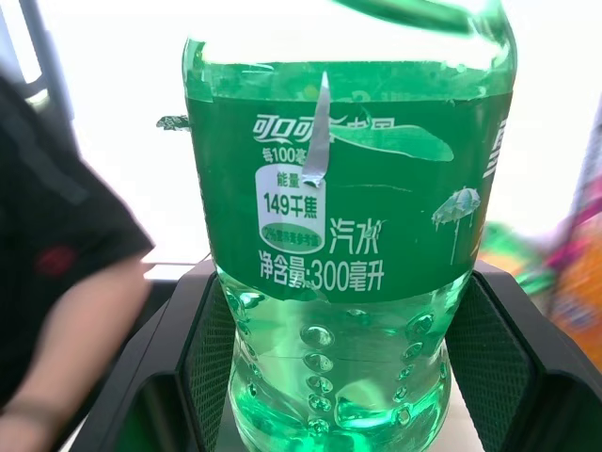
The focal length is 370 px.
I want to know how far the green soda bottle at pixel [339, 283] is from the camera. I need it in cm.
6.2 cm

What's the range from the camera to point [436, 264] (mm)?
63 mm

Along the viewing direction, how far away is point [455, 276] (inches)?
2.6 in

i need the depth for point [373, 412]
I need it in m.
0.079 m

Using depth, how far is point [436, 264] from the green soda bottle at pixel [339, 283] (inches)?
0.7 in

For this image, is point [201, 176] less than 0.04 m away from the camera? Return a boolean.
false

